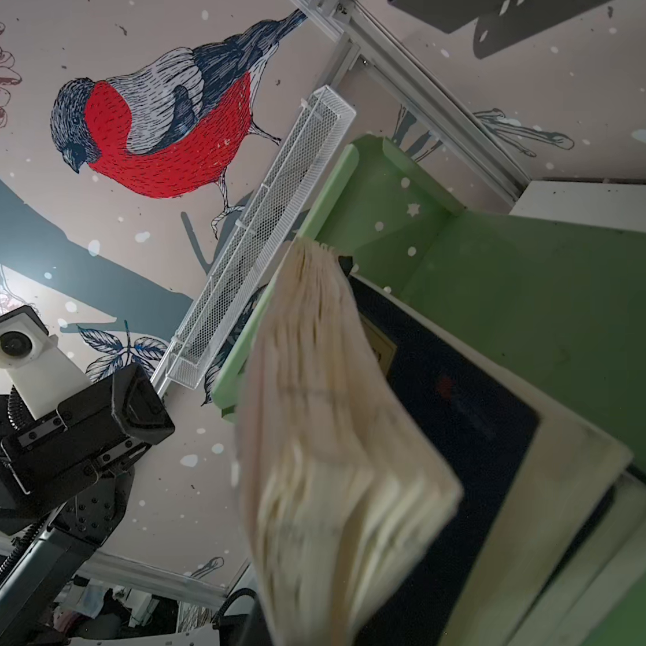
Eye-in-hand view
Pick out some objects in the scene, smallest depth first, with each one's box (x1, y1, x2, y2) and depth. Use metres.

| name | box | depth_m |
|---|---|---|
| green shelf bin | [212, 135, 466, 421] | 0.253 |
| white mesh tray | [153, 86, 355, 392] | 0.568 |

